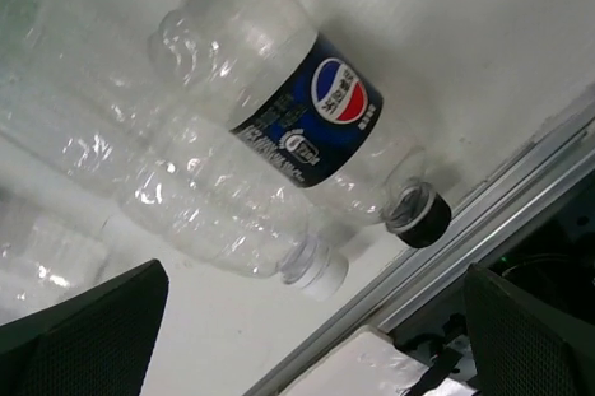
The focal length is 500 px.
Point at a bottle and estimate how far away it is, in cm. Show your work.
Pixel: (310, 130)
Edge pixels: (265, 159), (354, 69)
Size in the image = √((354 − 265)² + (159 − 69)²) = 127 px
Real size ≈ 5.2 cm
Distance = focal length × real size ÷ size in the image = 500 × 5.2 ÷ 127 = 20.5 cm
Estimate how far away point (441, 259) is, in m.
0.307
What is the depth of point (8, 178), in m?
0.290
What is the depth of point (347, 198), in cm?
22.4
